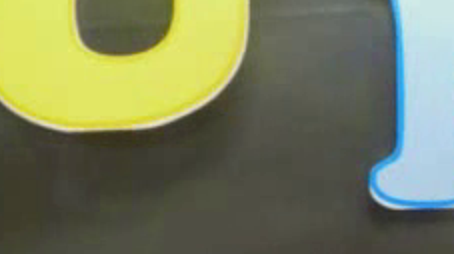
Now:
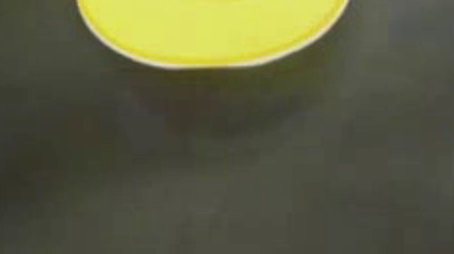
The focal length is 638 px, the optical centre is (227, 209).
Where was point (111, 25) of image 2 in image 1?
[13, 88]
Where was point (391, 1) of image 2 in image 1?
[287, 54]
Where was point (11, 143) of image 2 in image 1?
out of view
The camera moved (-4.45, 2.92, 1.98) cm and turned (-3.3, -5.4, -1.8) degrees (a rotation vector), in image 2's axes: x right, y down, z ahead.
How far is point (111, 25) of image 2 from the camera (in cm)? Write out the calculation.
Match in image 1: (13, 88)
Lens distortion: too large to triangulate
Depth: about 72.3 cm
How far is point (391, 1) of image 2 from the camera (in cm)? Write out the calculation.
Match in image 1: (287, 54)
Lens distortion: too large to triangulate
Depth: about 63.7 cm
